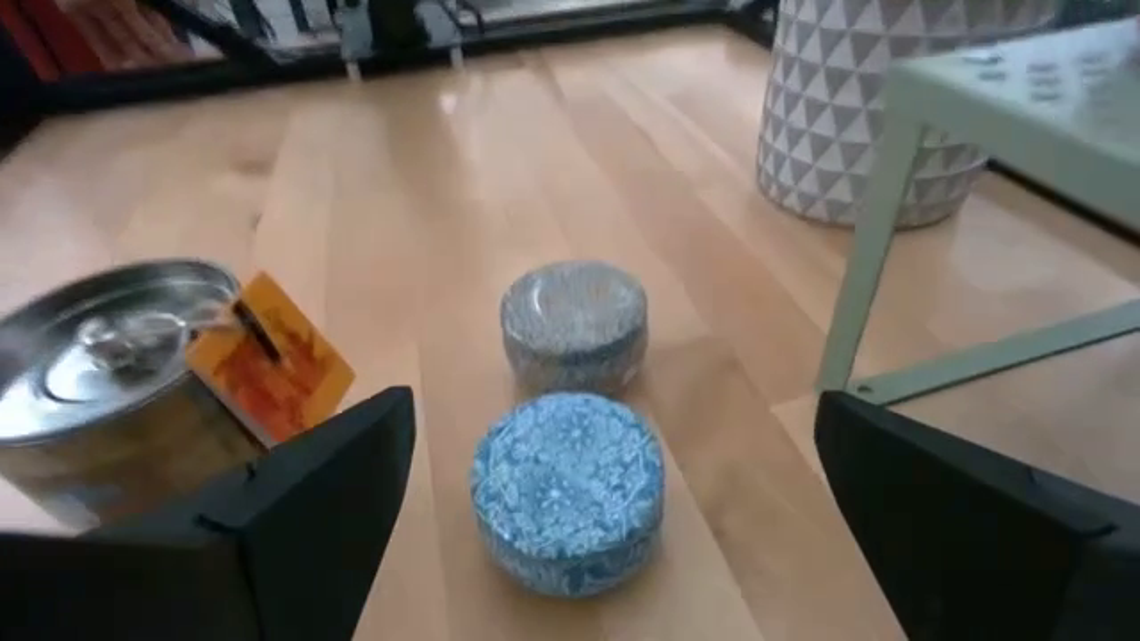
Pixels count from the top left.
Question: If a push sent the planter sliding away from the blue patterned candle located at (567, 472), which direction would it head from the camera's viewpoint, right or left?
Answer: right

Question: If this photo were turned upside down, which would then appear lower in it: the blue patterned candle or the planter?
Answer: the planter

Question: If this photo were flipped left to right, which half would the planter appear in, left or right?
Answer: left

